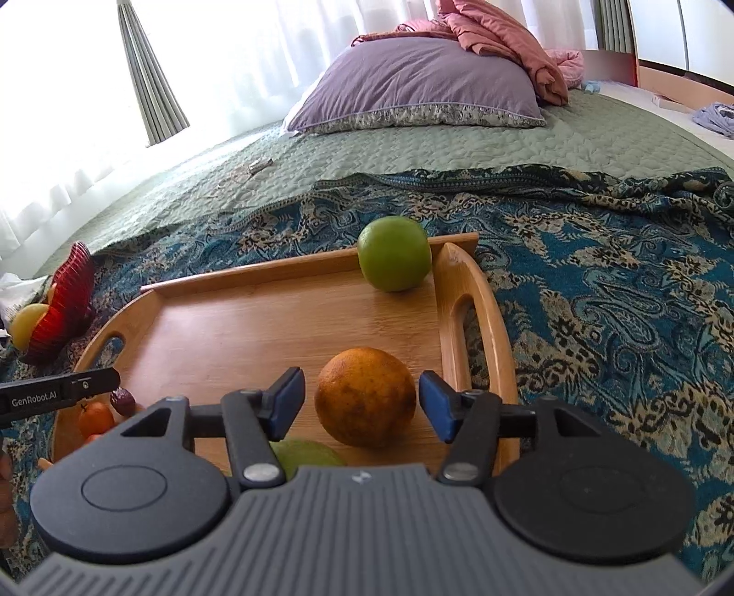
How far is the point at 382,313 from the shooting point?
0.829 feet

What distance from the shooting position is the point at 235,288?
0.33 metres

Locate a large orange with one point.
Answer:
(366, 397)

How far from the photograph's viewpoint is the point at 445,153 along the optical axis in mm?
527

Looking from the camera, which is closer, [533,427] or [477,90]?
[533,427]

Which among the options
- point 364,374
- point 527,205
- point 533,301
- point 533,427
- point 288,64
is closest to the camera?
point 533,427

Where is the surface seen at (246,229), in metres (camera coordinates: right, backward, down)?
(-0.161, -0.451, -0.087)

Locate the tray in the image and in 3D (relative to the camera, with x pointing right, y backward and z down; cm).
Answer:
[257,330], at (-8.6, -27.0, 3.2)

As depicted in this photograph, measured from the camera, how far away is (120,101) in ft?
3.67

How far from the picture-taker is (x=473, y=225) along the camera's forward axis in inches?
12.34

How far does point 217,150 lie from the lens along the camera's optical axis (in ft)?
4.26

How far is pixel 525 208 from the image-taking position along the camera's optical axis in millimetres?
334

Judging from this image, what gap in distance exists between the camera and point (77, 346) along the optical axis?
331mm

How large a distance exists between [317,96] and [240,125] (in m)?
0.87

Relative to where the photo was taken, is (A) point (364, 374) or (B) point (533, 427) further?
(A) point (364, 374)

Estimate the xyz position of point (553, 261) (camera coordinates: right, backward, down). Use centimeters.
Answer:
(16.0, -25.4, -2.6)

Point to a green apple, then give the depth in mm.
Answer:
[395, 260], 239 mm

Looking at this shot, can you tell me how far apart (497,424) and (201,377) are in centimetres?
23.4

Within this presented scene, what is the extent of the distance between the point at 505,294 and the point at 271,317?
18.6cm

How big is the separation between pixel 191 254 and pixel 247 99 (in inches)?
52.31
